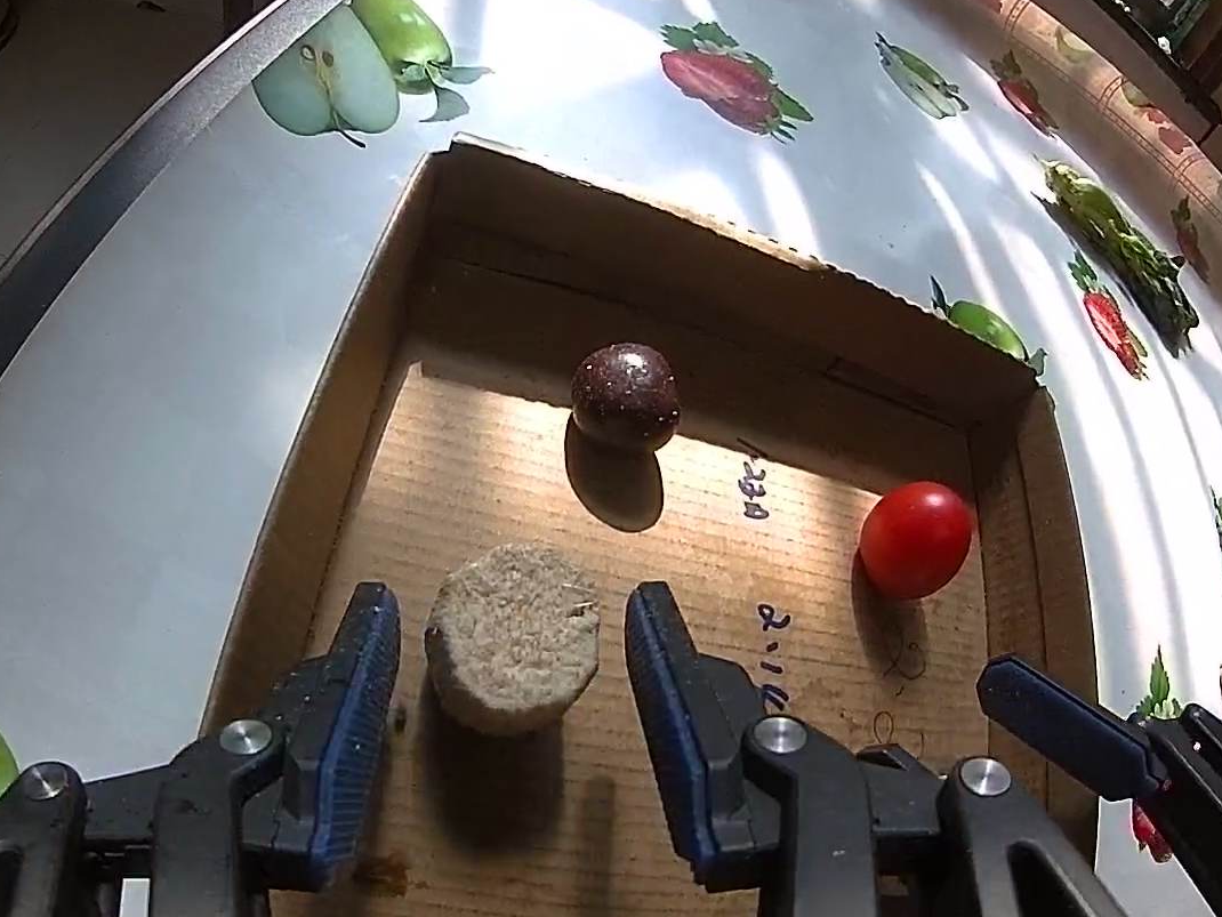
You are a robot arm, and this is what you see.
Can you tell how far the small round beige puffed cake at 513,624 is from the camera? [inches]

4.5 inches.

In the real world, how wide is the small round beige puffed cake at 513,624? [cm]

Just about 3.0 centimetres.

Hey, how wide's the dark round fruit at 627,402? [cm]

2.4 centimetres or so.

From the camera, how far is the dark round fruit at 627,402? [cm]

Roughly 15.6 centimetres from the viewpoint.

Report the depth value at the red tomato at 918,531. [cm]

Close to 15.1 centimetres.

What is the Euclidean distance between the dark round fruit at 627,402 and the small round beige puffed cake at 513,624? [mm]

About 62 millimetres apart.

